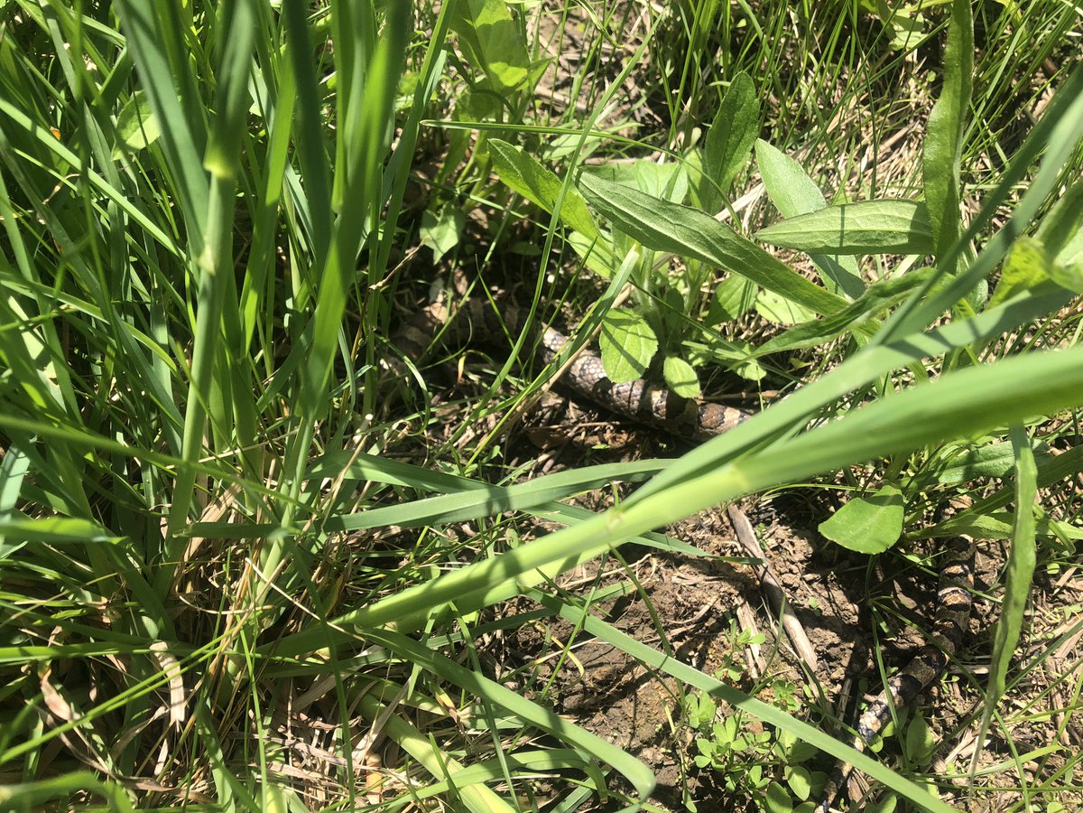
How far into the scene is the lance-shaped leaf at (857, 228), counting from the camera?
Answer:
It's roughly 38 centimetres from the lens.
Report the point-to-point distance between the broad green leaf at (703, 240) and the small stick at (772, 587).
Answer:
Estimated: 18 centimetres.
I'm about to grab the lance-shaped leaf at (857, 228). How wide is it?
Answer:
It measures about 2 centimetres.
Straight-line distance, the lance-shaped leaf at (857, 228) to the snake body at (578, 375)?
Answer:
They're about 19 centimetres apart.
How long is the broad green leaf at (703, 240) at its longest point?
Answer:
close to 11 centimetres
